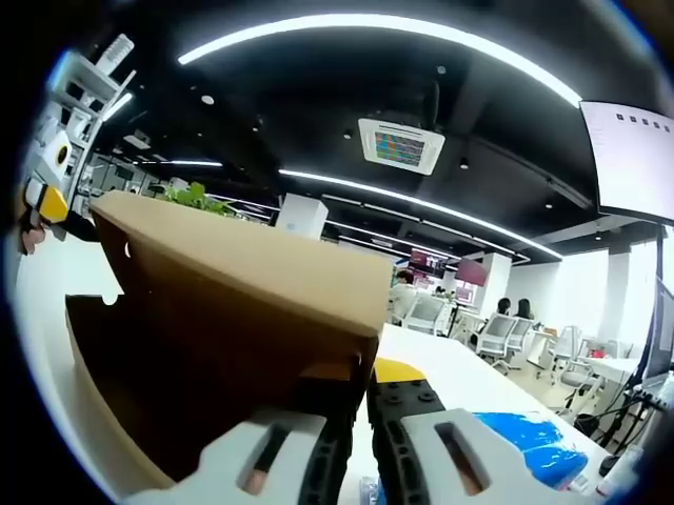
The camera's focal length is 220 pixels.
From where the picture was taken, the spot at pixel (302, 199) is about 5051 mm away.
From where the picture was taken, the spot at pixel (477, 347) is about 2302 mm away.
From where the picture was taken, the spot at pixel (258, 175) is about 4226 mm away.
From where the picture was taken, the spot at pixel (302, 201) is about 5046 mm away.
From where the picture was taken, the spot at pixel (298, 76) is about 1779 mm away.
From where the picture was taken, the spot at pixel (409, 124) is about 2065 mm away.
